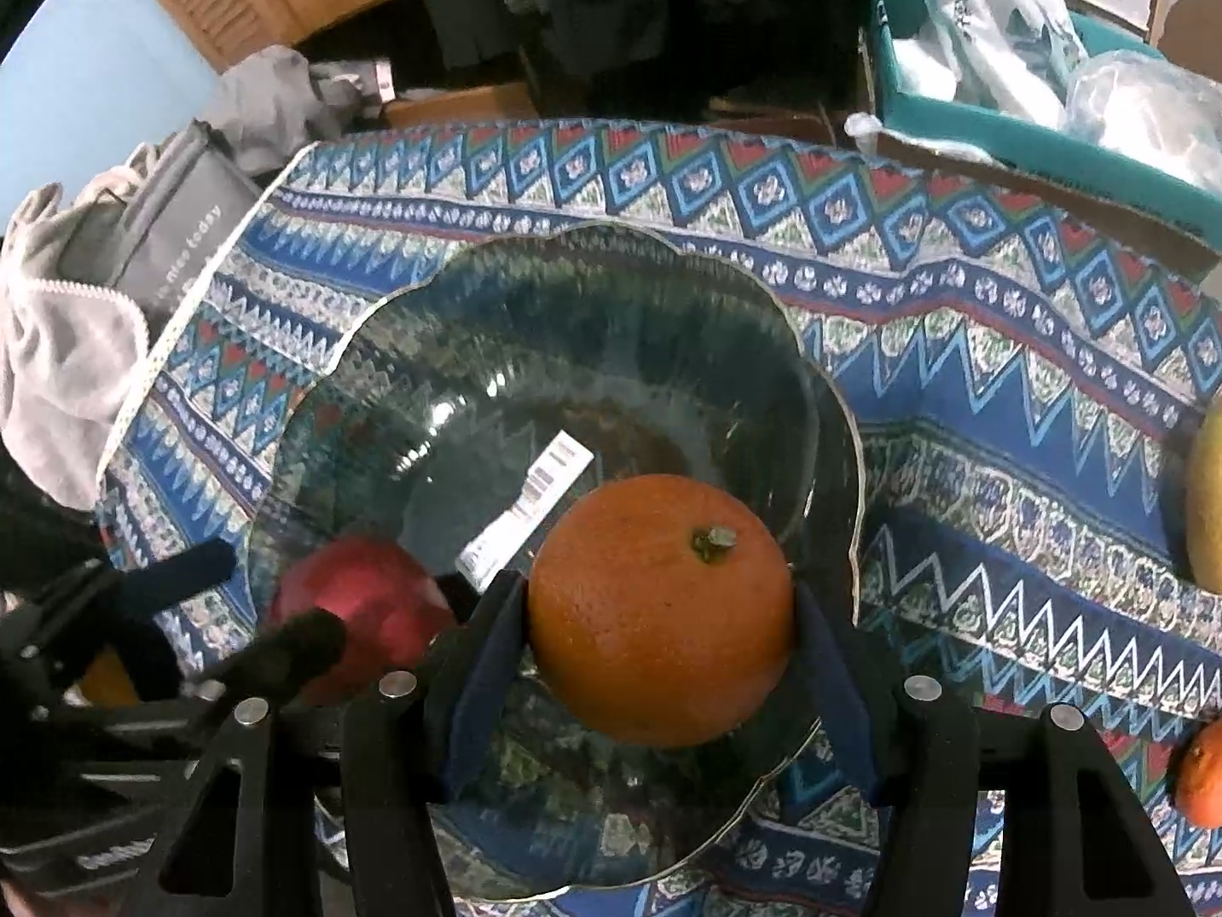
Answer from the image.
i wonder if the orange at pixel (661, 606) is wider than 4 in Nope
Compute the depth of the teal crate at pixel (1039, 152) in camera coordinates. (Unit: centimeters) 24.8
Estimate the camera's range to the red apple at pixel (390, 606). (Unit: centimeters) 15.2
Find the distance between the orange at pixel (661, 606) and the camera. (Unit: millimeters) 94
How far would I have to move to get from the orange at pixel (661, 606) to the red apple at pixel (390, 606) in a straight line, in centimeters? 10.8
